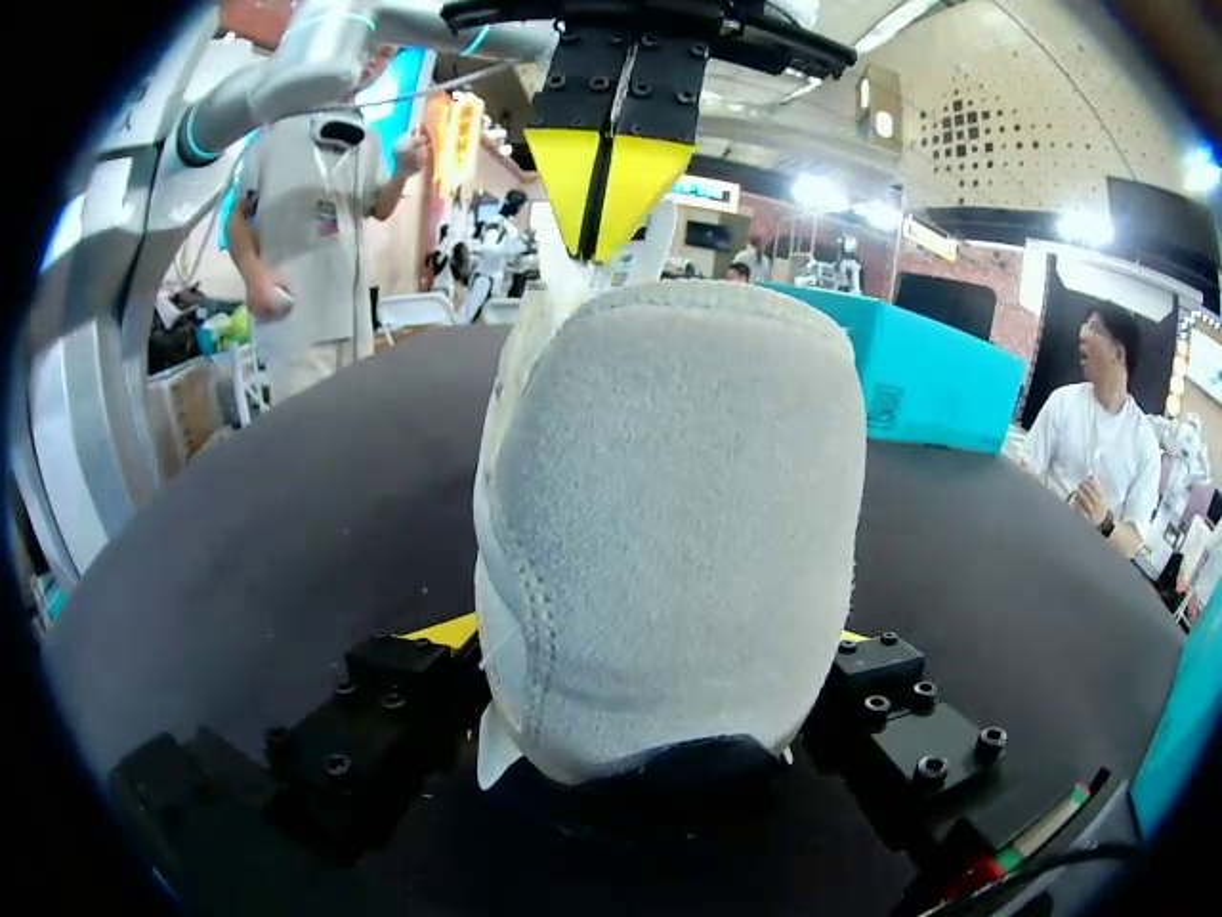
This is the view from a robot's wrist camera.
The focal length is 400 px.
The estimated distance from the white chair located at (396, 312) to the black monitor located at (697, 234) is 537.7 cm.
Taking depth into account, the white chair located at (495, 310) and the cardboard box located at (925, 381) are 134.1 cm apart.
